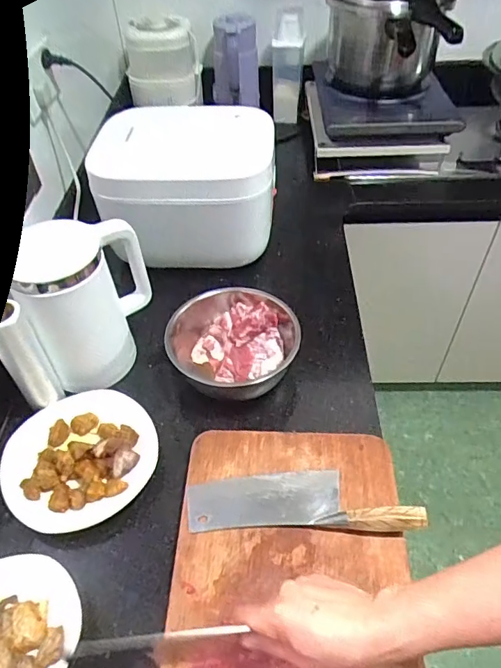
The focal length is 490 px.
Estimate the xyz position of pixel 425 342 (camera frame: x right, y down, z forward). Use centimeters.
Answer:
(52.9, 2.6, 149.6)

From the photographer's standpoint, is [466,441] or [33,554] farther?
[466,441]

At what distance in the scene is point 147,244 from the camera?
2.877ft

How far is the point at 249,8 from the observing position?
1.187m

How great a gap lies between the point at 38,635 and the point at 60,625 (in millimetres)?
23

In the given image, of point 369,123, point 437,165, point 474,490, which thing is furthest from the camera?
point 474,490

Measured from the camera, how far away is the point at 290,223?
1.062 metres

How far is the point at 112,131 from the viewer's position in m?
0.875

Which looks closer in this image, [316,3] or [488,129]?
[316,3]

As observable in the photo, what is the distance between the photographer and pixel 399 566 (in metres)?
0.564

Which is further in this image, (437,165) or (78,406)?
(437,165)

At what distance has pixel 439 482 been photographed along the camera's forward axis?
144.2 cm

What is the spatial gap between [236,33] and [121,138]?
0.440 meters

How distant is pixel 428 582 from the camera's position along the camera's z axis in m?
0.402

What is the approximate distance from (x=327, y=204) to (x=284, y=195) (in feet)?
0.344

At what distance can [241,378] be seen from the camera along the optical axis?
753mm

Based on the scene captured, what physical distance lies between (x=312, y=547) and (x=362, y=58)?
3.140 feet

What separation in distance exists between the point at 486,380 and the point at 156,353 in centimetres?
121.0

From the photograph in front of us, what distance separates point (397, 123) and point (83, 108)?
2.038 feet

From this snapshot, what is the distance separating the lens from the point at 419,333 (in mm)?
1466

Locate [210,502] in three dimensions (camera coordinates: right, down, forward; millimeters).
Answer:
(-50, 209, 613)

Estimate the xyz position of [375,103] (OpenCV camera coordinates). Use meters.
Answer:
(0.261, -0.482, 1.035)

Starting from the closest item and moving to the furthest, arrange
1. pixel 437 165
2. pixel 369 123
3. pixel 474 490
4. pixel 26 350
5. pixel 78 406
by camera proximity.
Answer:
pixel 26 350 → pixel 78 406 → pixel 369 123 → pixel 437 165 → pixel 474 490
